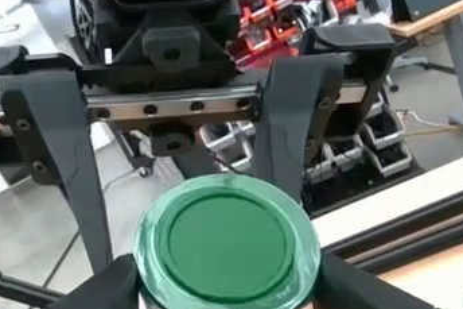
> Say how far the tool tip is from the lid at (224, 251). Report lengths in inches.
0.4 in
